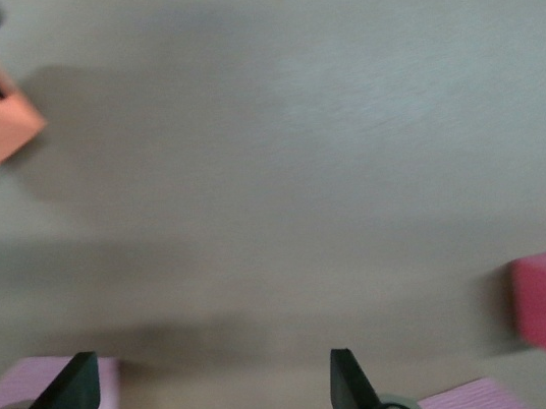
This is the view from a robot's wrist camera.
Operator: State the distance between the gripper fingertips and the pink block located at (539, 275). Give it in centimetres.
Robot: approx 22.7 cm
